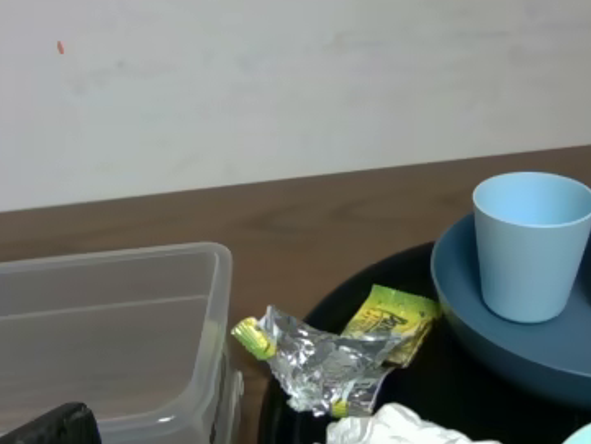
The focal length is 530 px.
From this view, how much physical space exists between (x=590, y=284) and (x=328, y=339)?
0.635 feet

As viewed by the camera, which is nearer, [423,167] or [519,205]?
[519,205]

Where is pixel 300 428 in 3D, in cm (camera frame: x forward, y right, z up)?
(28.9, 0.3, -11.3)

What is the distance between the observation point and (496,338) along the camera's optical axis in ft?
1.091

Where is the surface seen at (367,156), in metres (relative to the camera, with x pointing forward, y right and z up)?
(0.608, 0.083, 0.075)

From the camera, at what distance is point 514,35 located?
54.9 centimetres

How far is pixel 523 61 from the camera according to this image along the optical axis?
561mm

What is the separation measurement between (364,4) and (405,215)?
0.216 metres

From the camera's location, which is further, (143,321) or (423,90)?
(423,90)

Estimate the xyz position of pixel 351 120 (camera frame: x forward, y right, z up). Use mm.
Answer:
(589, 63, 111)

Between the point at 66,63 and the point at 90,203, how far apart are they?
152 mm

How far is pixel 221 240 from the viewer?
20.00 inches

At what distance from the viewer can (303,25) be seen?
54.4 centimetres

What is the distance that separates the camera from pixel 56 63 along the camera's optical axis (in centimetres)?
55.8

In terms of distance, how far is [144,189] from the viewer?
62.0 centimetres

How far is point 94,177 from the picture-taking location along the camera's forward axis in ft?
2.017

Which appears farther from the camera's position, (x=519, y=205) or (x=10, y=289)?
(x=519, y=205)

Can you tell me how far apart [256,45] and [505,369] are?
407 mm

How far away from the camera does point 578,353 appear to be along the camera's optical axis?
0.315 meters

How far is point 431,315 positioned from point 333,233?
0.159m

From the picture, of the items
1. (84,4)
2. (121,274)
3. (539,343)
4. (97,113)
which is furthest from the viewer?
(97,113)

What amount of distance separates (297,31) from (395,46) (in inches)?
4.04

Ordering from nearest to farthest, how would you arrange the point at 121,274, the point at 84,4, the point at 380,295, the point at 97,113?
the point at 121,274
the point at 380,295
the point at 84,4
the point at 97,113
